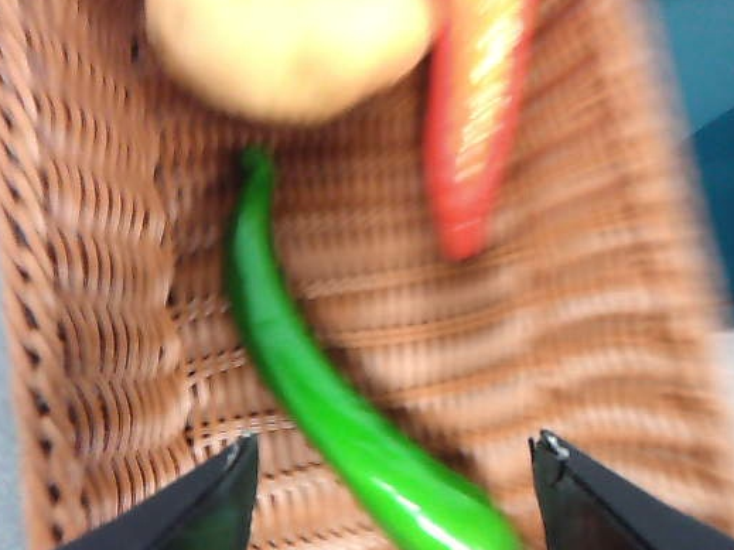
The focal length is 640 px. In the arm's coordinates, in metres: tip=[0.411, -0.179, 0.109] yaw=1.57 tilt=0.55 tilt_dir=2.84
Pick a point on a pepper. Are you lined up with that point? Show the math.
Pepper: at (347, 424)
Spot straight below the gripper: (361, 446)
Gap right in the picture: about -0.005 m
Gap up in the picture: about 0.006 m
Picture right, in the arm's axes = (cos(yaw), sin(yaw)) = (cos(1.57), sin(1.57)) = (0.001, 1.000)
Picture up, in the arm's axes = (-sin(yaw), cos(yaw)) = (-1.000, 0.001)
Move = gap right * picture right + gap up * picture up = -0.005 * (0.001, 1.000) + 0.006 * (-1.000, 0.001) = (-0.006, -0.005) m
Target = tip + move = (0.411, -0.179) + (-0.006, -0.005) = (0.405, -0.184) m
Length of the move = sqrt((-0.006)^2 + (-0.005)^2) = 0.008 m
Lined up (within 0.02 m)? 0.008 < 0.02, so yes
